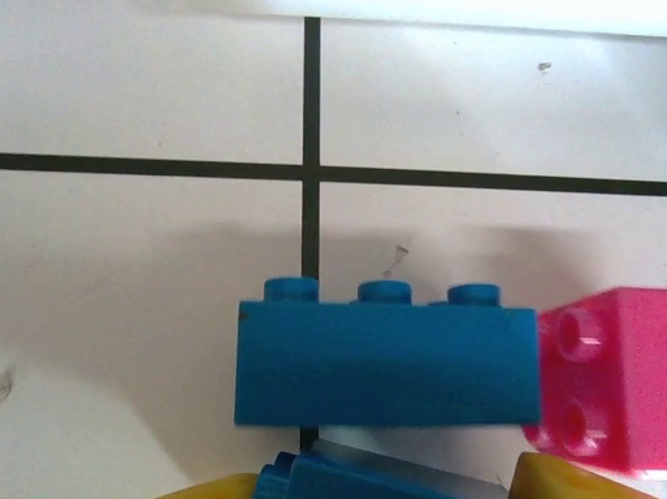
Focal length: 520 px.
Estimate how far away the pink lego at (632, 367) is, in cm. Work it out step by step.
Actual span ~ 3.1 cm
Edges: (630, 474), (634, 289)
Span in pixels = sqrt((634 - 630)**2 + (474 - 289)**2) = 185 px
Distance from the camera = focal length * actual span / span in pixels = 520 * 3.1 / 185 = 8.7 cm
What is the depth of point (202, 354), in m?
0.107
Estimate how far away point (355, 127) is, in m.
0.120
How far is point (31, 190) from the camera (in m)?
0.108
